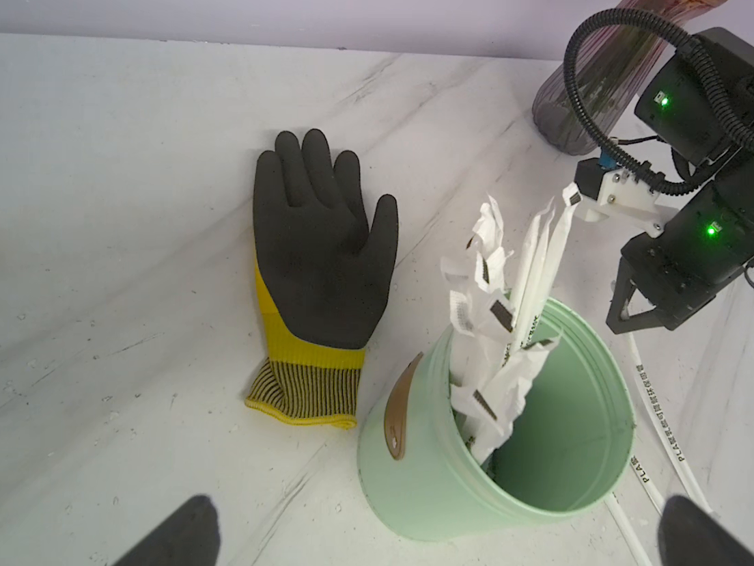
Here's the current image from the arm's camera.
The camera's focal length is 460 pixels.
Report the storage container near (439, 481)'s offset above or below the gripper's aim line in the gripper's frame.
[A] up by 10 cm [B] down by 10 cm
B
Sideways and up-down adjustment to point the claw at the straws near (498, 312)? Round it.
Right by 2 cm / up by 1 cm.
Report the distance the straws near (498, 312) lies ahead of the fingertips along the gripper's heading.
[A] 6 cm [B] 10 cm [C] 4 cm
A
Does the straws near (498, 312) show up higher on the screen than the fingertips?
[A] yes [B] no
A
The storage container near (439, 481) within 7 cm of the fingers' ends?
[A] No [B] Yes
A
